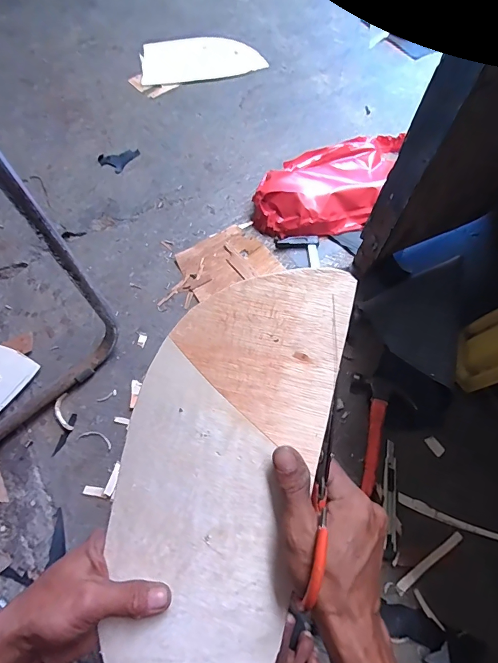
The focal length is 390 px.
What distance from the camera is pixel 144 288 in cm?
68.3

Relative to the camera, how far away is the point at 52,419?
0.606 meters

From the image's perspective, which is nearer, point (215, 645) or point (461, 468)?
point (215, 645)

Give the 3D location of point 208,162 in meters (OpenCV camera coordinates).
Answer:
(-0.081, -0.338, 0.788)

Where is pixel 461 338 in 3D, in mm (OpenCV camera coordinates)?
(331, 11, 613)

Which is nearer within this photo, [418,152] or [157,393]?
[157,393]

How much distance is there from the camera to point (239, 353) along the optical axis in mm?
309

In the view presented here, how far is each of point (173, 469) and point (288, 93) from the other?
0.844 metres

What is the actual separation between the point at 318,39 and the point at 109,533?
1.087 m

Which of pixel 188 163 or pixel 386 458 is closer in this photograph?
pixel 386 458

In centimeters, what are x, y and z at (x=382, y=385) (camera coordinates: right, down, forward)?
(20.5, 8.3, 60.3)

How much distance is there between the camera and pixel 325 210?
27.44 inches

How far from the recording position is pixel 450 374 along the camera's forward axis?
1.939 ft

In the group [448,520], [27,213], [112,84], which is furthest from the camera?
[112,84]

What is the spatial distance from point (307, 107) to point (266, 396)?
30.06 inches

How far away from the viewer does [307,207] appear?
682 millimetres

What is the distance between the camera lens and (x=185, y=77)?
0.878 m

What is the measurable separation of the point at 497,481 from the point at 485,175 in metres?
0.434

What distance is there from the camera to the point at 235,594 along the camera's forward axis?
1.046 ft

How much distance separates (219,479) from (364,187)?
582mm

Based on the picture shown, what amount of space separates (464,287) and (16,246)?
2.577ft

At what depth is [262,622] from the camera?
0.318m

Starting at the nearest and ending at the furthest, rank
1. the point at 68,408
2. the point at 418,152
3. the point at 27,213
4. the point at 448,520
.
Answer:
the point at 27,213 < the point at 418,152 < the point at 448,520 < the point at 68,408
